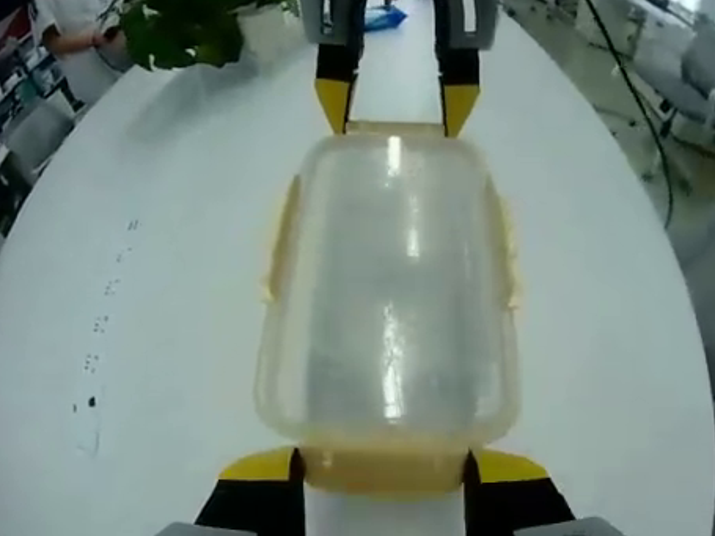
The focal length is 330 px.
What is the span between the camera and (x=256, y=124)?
0.391m

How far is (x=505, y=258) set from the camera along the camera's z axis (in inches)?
8.51

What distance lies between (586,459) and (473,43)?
27.0 centimetres

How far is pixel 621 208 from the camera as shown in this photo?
260 mm

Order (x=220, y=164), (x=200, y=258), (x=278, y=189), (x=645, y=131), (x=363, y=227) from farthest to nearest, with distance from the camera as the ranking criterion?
(x=645, y=131)
(x=220, y=164)
(x=278, y=189)
(x=200, y=258)
(x=363, y=227)

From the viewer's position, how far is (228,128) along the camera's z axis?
0.402 meters

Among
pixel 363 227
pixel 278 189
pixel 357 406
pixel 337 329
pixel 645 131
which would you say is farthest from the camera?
pixel 645 131

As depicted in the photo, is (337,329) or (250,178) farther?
(250,178)

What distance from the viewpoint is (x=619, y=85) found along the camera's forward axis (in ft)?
5.885

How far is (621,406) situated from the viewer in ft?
0.568

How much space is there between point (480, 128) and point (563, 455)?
33.2 cm

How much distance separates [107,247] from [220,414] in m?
0.273

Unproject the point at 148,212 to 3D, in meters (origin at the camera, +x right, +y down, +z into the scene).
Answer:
(-0.252, -0.070, 0.341)

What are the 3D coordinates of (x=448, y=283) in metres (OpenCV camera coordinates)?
(0.059, 0.010, 0.211)

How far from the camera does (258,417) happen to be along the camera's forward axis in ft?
0.682

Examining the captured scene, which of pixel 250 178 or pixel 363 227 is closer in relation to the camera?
pixel 363 227

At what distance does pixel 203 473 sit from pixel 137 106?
0.730 m

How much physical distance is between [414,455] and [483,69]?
507mm

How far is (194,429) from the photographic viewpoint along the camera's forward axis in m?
0.209

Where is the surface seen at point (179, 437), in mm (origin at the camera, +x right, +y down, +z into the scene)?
(-141, 127, 207)

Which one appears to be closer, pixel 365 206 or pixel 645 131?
pixel 365 206

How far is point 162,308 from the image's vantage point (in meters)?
0.268

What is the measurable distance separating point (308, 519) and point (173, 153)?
0.457 meters
